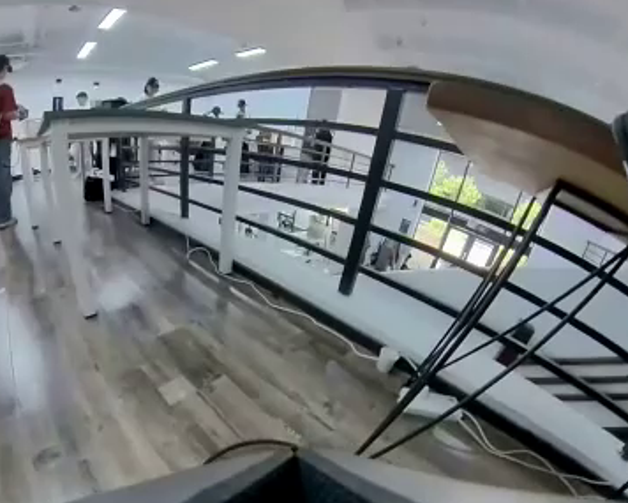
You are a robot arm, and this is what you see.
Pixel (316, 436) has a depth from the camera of 61 cm.
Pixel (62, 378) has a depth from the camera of 56 cm.
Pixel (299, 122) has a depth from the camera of 121 cm.
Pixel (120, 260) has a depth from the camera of 136 cm.
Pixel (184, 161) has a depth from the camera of 176 cm.
